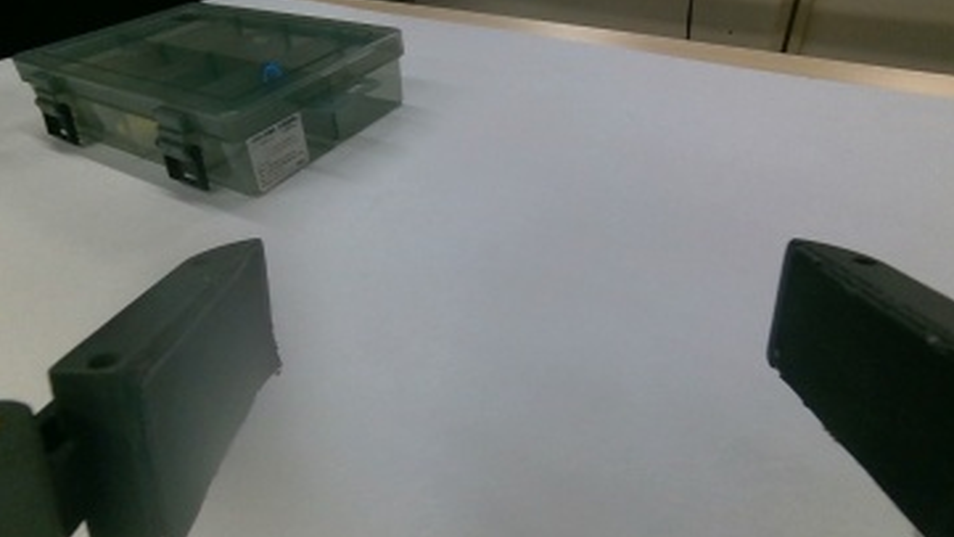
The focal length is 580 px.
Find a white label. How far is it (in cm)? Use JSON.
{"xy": [276, 146], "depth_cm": 28.9}
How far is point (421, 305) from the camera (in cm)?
21.7
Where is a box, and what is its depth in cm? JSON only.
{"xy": [223, 91], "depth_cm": 28.2}
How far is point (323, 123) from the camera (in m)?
0.311
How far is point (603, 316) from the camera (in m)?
0.207
